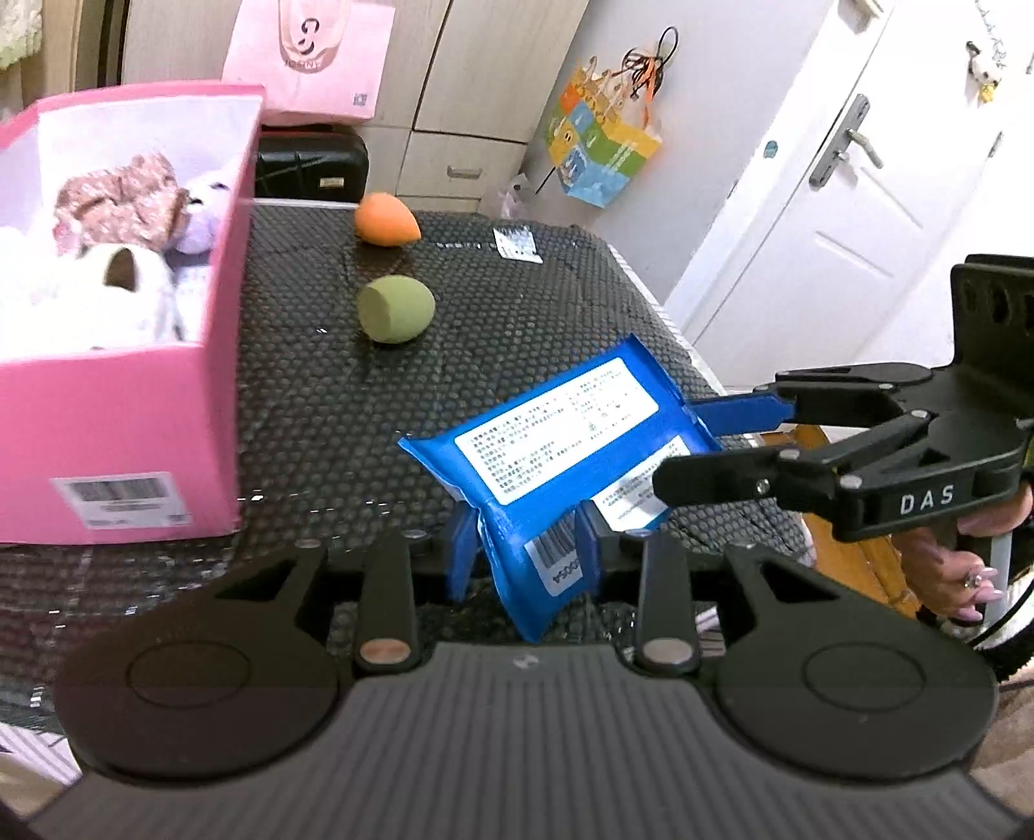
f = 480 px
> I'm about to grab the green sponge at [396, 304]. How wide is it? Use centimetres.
Approximately 4.6 cm.
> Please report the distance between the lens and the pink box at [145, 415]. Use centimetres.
The camera is 10.5 cm from the pink box at [145, 415].
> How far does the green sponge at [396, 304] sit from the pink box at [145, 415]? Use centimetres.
My estimate is 16.9 cm.
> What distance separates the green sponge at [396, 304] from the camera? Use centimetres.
26.0 cm from the camera.
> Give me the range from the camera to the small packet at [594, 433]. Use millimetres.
I'd say 192 mm.
